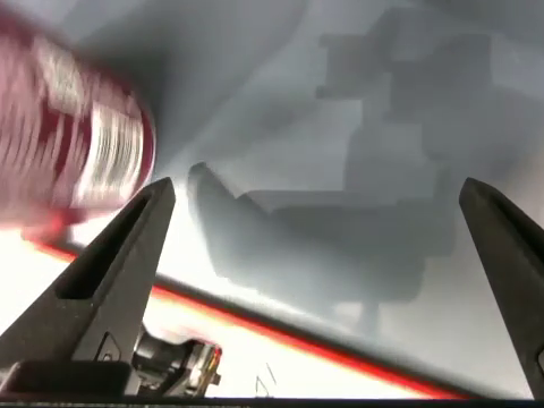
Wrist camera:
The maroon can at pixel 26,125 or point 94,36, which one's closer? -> the maroon can at pixel 26,125
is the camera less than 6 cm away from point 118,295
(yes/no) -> no
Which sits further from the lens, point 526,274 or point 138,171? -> Point 138,171 lies farther out.
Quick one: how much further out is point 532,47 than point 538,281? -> By about 6.7 cm.
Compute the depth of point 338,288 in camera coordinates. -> Around 15.0 cm.
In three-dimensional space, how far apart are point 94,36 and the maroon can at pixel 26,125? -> It comes to 9.0 cm.
